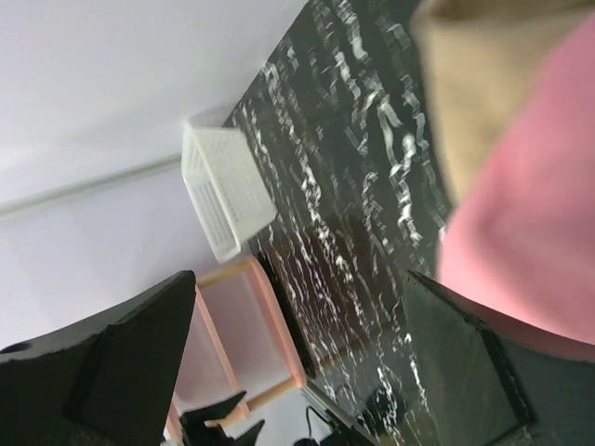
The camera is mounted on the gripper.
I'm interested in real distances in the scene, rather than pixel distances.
What is the distance between the point at (482, 65) and the point at (99, 376), measured point to point? 0.158 m
Are the camera and the point at (112, 340) separated by more than 0.039 m? yep
distance camera the point at (261, 105) 0.606 m
How far does the point at (21, 281) sit from the point at (278, 307)? 0.624 m
Find the distance between the point at (482, 65) and the camera. 0.137 m
Distance of the point at (278, 307) from the lens? 0.933 m
